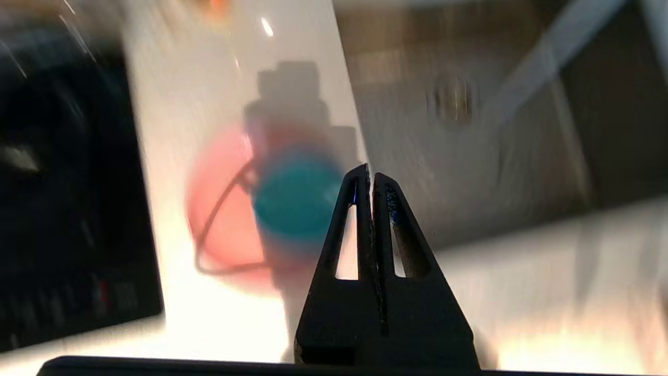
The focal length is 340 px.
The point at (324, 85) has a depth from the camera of 0.480 m.
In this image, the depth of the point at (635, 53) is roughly 0.561 m.
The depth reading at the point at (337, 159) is 0.462 m.
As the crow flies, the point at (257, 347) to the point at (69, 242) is 0.263 m.
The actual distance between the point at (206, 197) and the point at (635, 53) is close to 0.712 m.
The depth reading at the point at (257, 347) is 0.415 m.
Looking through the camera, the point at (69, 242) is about 0.409 m away.
